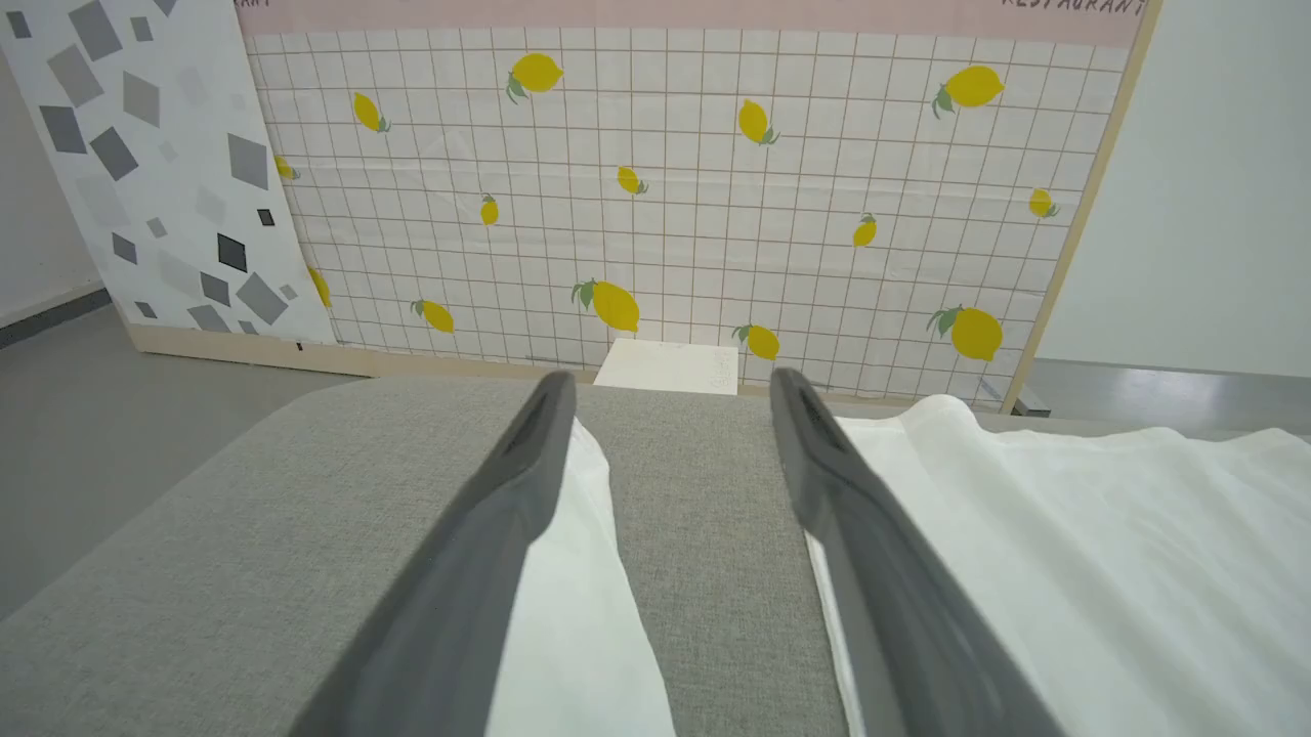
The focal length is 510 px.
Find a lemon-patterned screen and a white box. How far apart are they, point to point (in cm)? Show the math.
Lemon-patterned screen: at (666, 204), depth ≈ 79.0 cm
White box: at (668, 366), depth ≈ 84.0 cm
Offset across the image ≈ 25.6 cm
Depth offset = 84.0 − 79.0 = 5.0 cm
Total distance = √(offset across the image² + depth offset²) = √(25.6² + 5.0²) = 26.1 cm
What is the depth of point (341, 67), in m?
0.759
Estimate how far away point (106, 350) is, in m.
1.178
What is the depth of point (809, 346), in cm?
87.0
